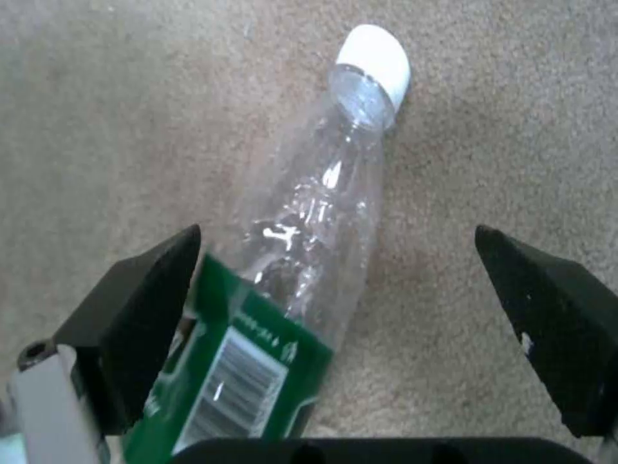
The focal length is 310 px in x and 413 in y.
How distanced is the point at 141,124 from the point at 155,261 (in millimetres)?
104

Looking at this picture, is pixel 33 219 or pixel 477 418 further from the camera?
pixel 33 219

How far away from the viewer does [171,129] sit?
0.170 m

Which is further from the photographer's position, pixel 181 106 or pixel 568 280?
pixel 181 106

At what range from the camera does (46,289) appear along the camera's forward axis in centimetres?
16.6

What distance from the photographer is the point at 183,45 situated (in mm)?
177

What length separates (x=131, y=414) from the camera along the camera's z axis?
0.252 ft

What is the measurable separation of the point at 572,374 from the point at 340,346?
88 millimetres

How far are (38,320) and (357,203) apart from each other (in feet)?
0.566

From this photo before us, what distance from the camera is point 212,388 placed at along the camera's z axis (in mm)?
95

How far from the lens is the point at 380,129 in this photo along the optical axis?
5.88 inches

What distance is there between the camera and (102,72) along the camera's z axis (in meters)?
0.180

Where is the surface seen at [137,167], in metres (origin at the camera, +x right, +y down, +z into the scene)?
(-0.094, -0.026, 0.170)

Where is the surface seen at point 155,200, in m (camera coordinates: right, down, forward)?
(-0.082, -0.012, 0.166)

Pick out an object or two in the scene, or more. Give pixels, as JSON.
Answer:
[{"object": "clear green-labelled bottle", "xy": [302, 245]}]

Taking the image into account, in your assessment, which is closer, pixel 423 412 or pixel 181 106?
pixel 423 412

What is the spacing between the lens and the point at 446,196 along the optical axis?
0.493 ft

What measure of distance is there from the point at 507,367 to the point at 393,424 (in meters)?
0.055
